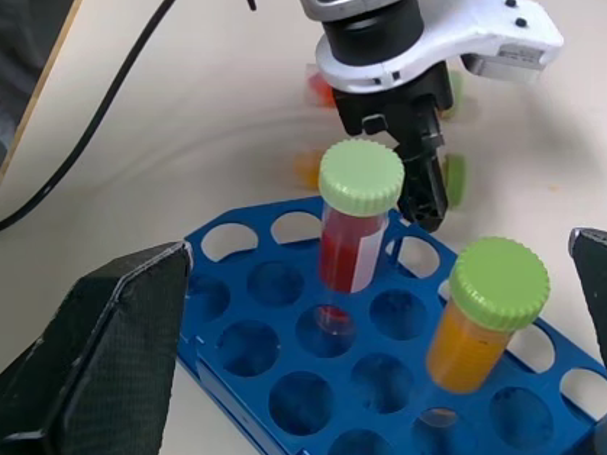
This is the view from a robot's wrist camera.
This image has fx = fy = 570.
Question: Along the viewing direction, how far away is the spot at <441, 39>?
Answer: 274 mm

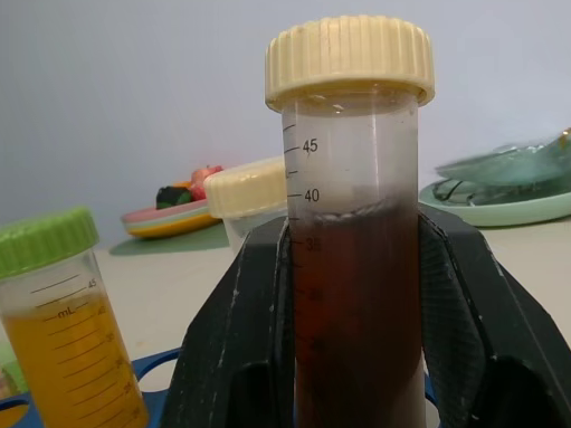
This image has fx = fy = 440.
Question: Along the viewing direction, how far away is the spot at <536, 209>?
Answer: 349 mm

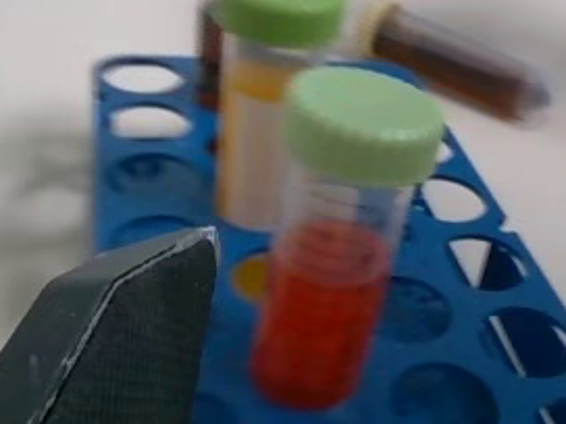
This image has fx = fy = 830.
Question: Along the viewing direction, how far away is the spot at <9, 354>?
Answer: 72 mm

